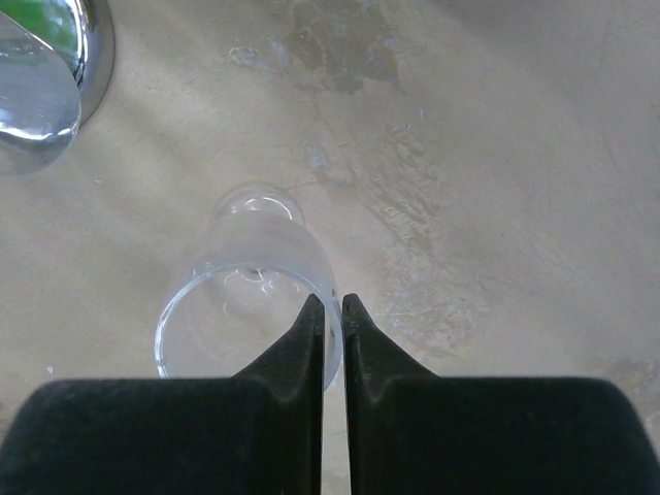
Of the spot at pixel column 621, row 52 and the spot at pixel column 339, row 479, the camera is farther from the spot at pixel column 339, row 479.
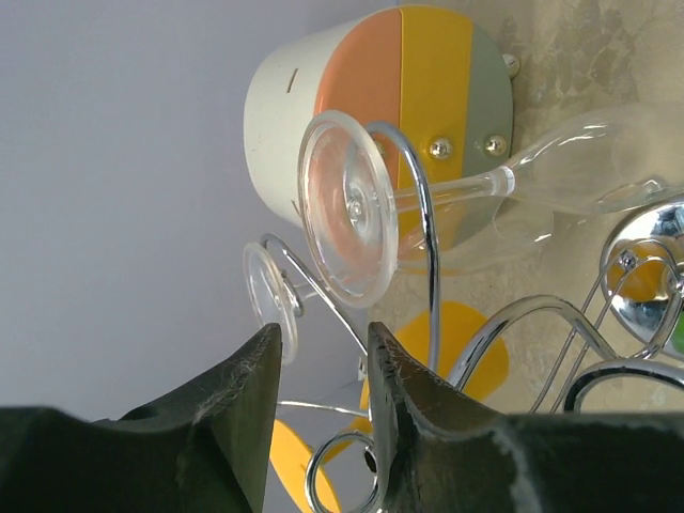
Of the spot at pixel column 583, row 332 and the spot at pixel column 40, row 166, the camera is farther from the spot at pixel column 40, row 166.
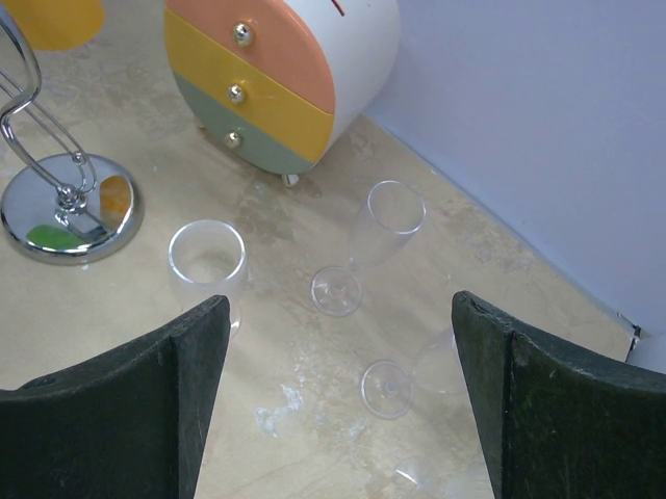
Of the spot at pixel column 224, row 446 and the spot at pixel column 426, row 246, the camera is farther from the spot at pixel column 426, row 246.
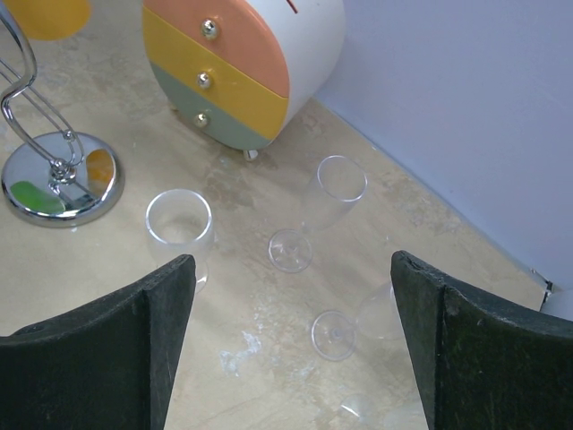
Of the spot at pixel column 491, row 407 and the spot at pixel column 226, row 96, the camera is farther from the spot at pixel column 226, row 96.
